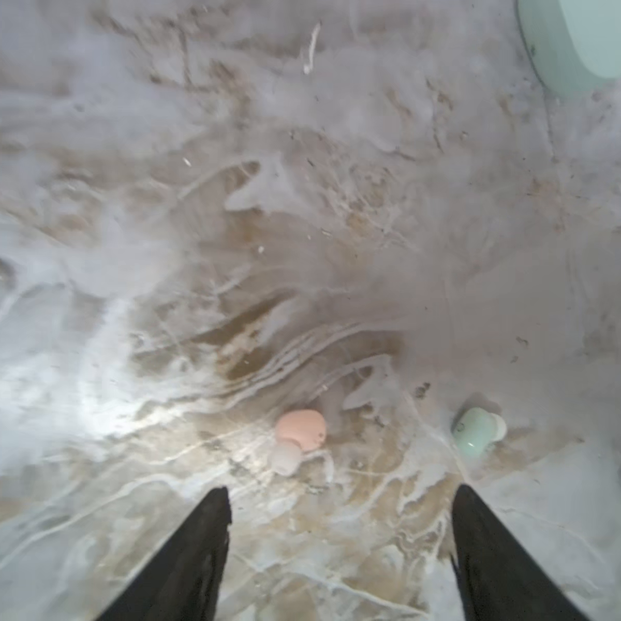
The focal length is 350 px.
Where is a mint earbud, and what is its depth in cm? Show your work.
Position in the image: (477, 430)
Endpoints: (456, 447), (497, 413)
Apparent size = √((497 − 456)² + (447 − 413)²) = 53 px
True size ≈ 2.4 cm
Distance = focal length × true size / apparent size = 350 × 2.4 / 53 = 15.8 cm
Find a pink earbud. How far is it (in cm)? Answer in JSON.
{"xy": [299, 427], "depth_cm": 15.3}
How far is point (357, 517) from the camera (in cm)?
16.5
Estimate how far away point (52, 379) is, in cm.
12.9
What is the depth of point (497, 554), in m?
0.069
